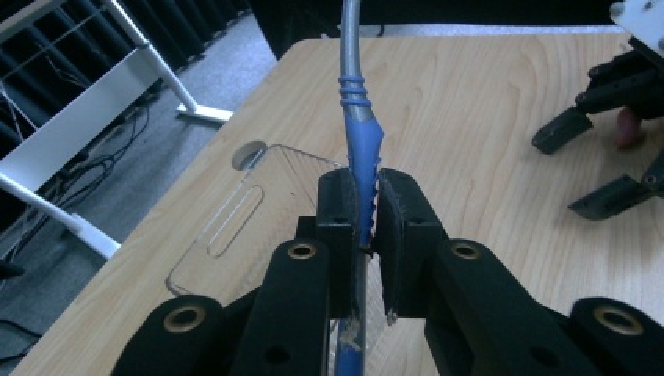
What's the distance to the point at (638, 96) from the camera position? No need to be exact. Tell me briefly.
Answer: It's about 0.23 m away.
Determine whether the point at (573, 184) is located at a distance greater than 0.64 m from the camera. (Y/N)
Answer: N
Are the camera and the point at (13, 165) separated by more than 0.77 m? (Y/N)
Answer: Y
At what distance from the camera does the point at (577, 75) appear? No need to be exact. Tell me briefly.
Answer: About 0.34 m from the camera.
